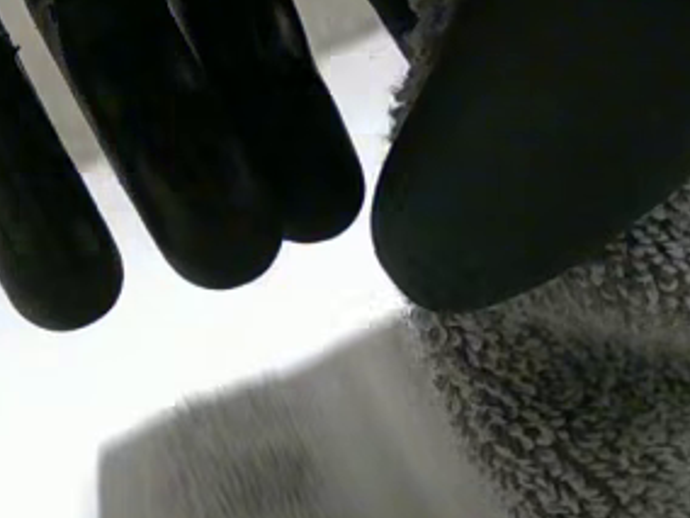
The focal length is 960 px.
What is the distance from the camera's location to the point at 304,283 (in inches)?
15.91

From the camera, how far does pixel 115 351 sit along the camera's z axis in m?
0.410

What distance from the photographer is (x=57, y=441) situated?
359 mm

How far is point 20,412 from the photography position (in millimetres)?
393

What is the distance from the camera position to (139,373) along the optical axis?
0.385 m

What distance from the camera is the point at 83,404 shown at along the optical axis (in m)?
0.376

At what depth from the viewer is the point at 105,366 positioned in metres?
0.401

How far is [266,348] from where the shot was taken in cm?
36.4
